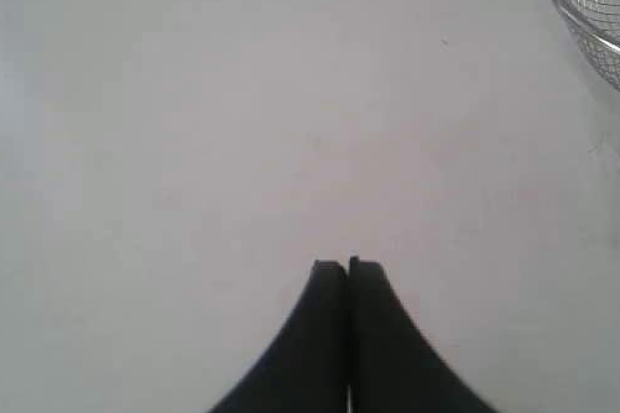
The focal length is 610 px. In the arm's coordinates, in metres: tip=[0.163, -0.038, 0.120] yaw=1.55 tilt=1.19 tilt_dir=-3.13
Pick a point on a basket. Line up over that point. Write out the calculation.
Basket: pixel (588, 29)
Where the gripper would land: below the picture
Gap right in the picture ≈ 0.117 m
Gap up in the picture ≈ 0.197 m
Picture right, in the arm's axes = (cos(yaw), sin(yaw)) = (cos(1.55), sin(1.55)) = (0.021, 1.000)
Picture up, in the arm's axes = (-sin(yaw), cos(yaw)) = (-1.000, 0.021)
Move = gap right · picture right + gap up · picture up = 0.117 · (0.021, 1.000) + 0.197 · (-1.000, 0.021) = (-0.195, 0.121) m
Target = tip + move = (0.163, -0.038) + (-0.195, 0.121) = (-0.032, 0.083) m
Length of the move = √((-0.195)² + 0.121²) = 0.229 m
Lined up before the move (within 0.02 m)? 0.229 ≥ 0.02, so no
